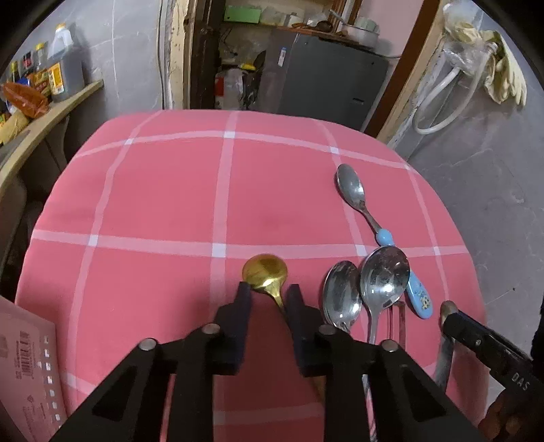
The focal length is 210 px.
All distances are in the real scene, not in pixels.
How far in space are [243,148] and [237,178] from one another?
3.3 centimetres

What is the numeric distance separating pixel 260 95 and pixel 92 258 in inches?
52.34

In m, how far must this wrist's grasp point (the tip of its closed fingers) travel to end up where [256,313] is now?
0.018

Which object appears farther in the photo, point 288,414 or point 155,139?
point 155,139

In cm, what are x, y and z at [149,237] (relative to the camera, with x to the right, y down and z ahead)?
(-8.2, 0.0, 12.8)

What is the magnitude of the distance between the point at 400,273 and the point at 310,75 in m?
0.915

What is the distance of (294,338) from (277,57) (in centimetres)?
111.7

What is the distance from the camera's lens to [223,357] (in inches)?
2.68

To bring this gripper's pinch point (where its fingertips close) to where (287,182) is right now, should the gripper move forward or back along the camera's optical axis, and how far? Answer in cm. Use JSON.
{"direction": "forward", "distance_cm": 3.1}

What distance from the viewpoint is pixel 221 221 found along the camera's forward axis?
14.1cm

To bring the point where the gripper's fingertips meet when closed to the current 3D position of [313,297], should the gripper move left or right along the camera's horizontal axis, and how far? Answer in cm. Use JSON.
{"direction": "right", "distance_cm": 2.8}

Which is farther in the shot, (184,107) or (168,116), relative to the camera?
(184,107)

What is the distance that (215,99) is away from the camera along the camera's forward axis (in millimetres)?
1154

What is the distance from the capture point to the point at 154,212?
135 mm

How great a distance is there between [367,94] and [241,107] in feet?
2.886

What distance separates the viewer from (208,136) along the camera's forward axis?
0.168 m

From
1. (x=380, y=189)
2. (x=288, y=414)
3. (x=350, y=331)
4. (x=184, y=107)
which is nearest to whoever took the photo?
(x=288, y=414)

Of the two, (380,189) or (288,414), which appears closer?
(288,414)

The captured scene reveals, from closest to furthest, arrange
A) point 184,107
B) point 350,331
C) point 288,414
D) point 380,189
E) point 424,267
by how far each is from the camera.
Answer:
point 288,414, point 350,331, point 424,267, point 380,189, point 184,107

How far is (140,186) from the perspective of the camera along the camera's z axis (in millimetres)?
141

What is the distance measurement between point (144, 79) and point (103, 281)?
560 mm

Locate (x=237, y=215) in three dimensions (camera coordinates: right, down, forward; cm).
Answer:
(-2.1, -1.5, 14.4)

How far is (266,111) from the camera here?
3.299 ft

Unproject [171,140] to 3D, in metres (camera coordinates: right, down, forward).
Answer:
(-0.088, -0.087, 0.162)

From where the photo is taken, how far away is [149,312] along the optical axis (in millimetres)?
105

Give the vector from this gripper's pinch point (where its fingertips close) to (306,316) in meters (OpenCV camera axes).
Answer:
(0.017, 0.001, -0.041)

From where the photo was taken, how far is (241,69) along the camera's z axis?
1.170 metres
